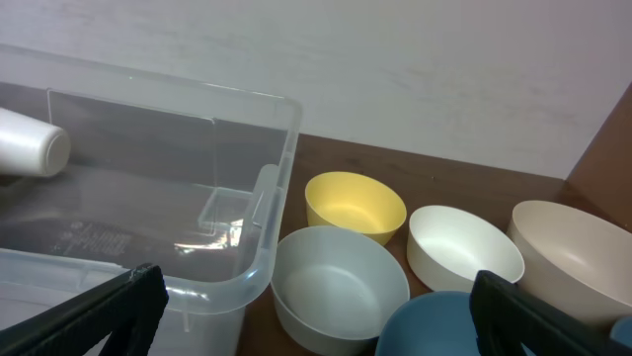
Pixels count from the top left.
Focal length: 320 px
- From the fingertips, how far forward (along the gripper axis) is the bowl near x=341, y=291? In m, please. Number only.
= 0.159
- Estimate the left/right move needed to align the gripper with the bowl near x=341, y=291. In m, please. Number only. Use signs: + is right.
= 0.026
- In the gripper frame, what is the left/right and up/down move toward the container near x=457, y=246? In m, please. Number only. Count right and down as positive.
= [0.173, 0.165]
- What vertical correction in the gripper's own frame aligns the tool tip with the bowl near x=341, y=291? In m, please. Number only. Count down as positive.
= 0.153
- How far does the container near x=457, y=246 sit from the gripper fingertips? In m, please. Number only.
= 0.342
